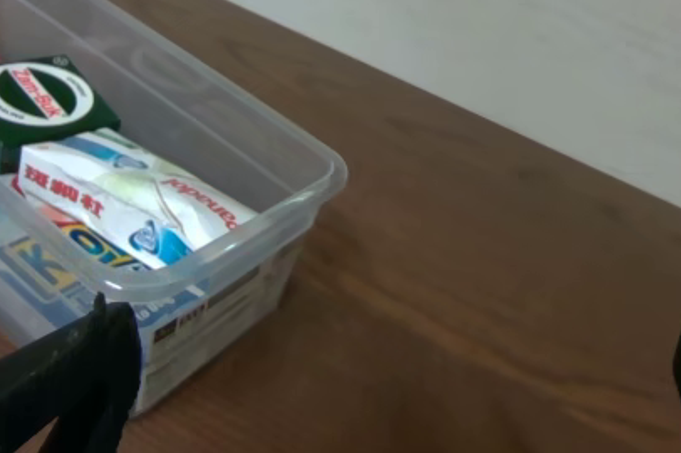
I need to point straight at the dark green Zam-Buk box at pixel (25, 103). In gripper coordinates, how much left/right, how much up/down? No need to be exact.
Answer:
It's 8 in left and 1 in down in the gripper's frame.
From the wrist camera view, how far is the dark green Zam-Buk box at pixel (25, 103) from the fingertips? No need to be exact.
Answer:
Around 12 in to the dark green Zam-Buk box.
